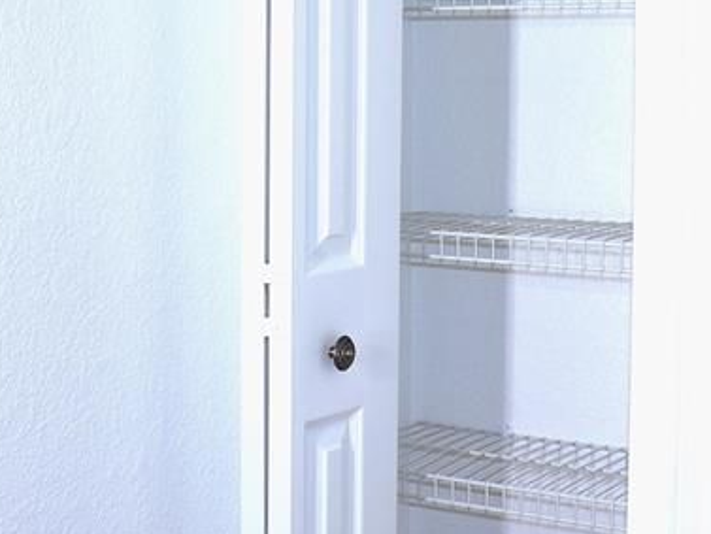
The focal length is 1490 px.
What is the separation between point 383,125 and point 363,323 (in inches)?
11.3

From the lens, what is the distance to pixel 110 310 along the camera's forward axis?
1888 mm

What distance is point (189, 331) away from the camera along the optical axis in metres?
2.02

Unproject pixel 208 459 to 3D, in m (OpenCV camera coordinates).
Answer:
(-0.20, 0.26, 2.08)

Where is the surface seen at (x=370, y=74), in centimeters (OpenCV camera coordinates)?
(2, -27, 210)

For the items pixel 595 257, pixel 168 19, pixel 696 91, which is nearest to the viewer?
pixel 696 91

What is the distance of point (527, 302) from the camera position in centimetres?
251

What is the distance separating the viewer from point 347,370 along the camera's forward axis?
2.11 meters

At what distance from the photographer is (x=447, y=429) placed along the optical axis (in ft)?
8.55

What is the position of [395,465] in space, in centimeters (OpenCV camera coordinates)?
(6, 29, 226)

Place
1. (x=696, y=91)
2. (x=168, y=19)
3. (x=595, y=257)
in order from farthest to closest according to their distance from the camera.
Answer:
(x=595, y=257)
(x=168, y=19)
(x=696, y=91)

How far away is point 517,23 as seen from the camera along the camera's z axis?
2466mm

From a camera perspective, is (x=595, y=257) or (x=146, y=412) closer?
(x=146, y=412)

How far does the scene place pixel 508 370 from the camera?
2.55 meters

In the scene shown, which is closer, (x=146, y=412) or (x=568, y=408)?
(x=146, y=412)

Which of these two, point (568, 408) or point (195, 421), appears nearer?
point (195, 421)

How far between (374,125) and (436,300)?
0.54 metres

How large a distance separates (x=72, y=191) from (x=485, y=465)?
3.08ft

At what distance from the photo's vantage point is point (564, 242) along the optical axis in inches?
90.0

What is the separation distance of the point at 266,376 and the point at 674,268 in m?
0.60

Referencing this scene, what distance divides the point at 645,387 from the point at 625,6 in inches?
34.0

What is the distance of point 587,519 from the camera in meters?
2.42

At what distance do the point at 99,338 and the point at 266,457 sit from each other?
11.5 inches
